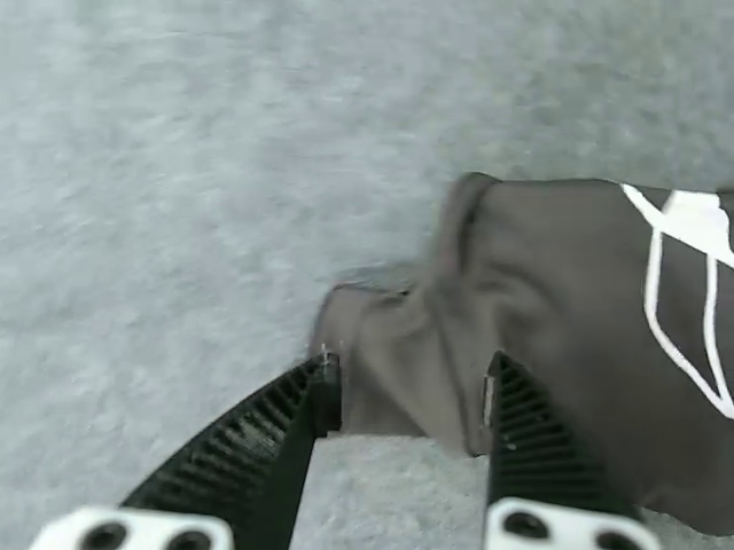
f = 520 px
Query: I need the actual distance from the point at (726, 426) to the shirt seen at (572, 299), not the on-screen one. Report lengths in cm. Return JSON.
Result: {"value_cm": 6.6}
Query: What is the direct line distance between the point at (179, 439) and the point at (255, 101) in cm? Return JSON.
Result: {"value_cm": 16.4}
Query: How far do you reckon the point at (693, 73) is from the point at (132, 275) in cm? Return JSON.
Result: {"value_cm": 26.4}
Query: What's the camera depth reading for the shirt seen at (572, 299) in cm? Return JSON.
Result: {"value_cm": 20.1}
Query: camera to the point at (132, 275) distance pls
Report lengths in cm. Return JSON.
Result: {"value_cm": 24.6}
Query: Along the viewing direction, how far away is the point at (693, 73) in cm? Return JSON.
Result: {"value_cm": 22.2}
Query: Which is nearer to us in this shot, the point at (726, 426) or the point at (255, 101)? Return JSON.
Result: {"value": "point at (726, 426)"}
